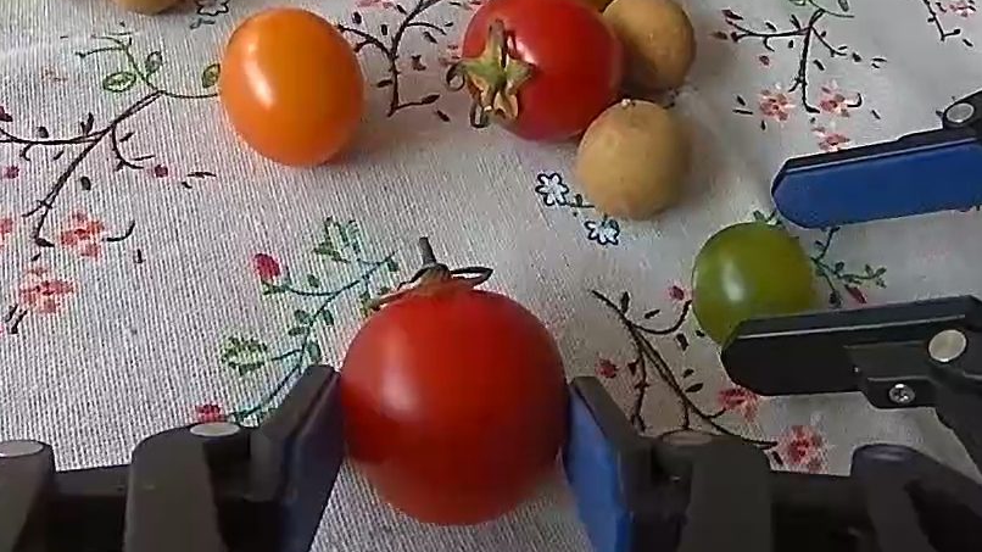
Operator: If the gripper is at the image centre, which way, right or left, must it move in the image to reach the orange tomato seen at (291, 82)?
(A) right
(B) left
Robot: (B)
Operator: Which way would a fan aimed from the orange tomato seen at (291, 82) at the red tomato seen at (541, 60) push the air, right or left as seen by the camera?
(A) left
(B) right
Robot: (B)
